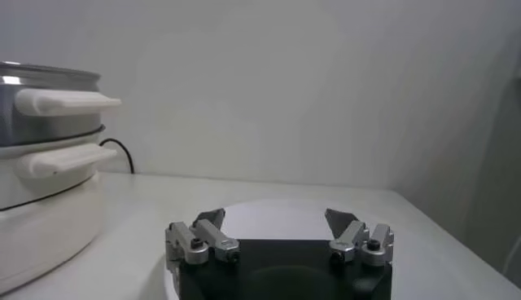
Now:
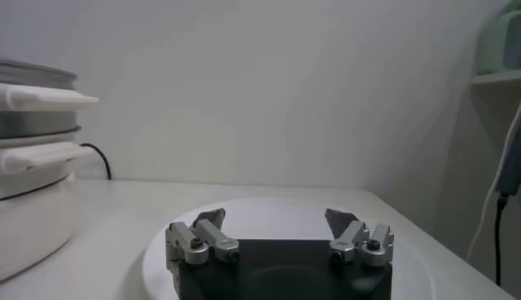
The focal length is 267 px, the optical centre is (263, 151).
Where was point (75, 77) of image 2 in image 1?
[98, 77]
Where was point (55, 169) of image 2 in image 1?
[80, 172]
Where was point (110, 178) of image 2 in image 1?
[133, 172]
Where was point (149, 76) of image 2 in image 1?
[170, 71]
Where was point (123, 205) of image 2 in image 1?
[145, 201]
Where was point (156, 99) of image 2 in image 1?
[177, 94]
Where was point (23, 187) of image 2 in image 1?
[50, 189]
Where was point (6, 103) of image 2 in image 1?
[33, 109]
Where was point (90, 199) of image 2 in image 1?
[114, 194]
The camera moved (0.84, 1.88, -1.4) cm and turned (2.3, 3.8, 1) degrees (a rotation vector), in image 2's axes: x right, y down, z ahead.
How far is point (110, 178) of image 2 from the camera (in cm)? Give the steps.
Match in image 1: (133, 172)
Lens distortion: small
Without the rotation = (133, 172) rotated by (-2.3, -3.8, -1) degrees = (110, 186)
Disparity in y = 186 − 178 = 8 px, too small to triangulate
Estimated depth ≈ 65.1 cm
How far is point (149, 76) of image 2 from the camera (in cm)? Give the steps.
Match in image 1: (170, 71)
Lens distortion: small
Without the rotation = (170, 71) rotated by (-2.3, -3.8, -1) degrees = (149, 82)
Disparity in y = 82 − 76 = 6 px, too small to triangulate
Estimated depth ≈ 61.3 cm
